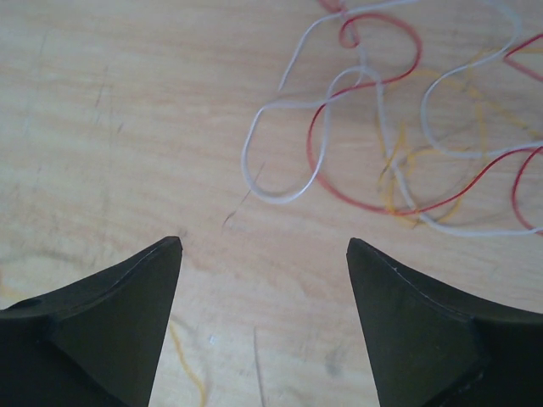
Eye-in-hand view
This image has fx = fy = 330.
Prompt: Let me know the depth of the surface at (x=325, y=67).
Response: About 10.0 inches

Prompt: how far away is the surface at (x=483, y=119) from the camera in this shot
Response: About 9.7 inches

Prompt: What distance is the surface at (x=436, y=378) from the camera at?
Response: About 2.9 inches

Prompt: Depth to the surface at (x=138, y=19), please.
Response: About 10.5 inches

Prompt: Where along the depth axis is the surface at (x=285, y=317), counting from the camera?
Response: About 10.7 inches

Prompt: i need the depth for the surface at (x=125, y=108)
Response: About 10.7 inches

Prompt: Tell me if the surface at (x=452, y=44) is beyond 4.3 inches from the camera.
Response: Yes

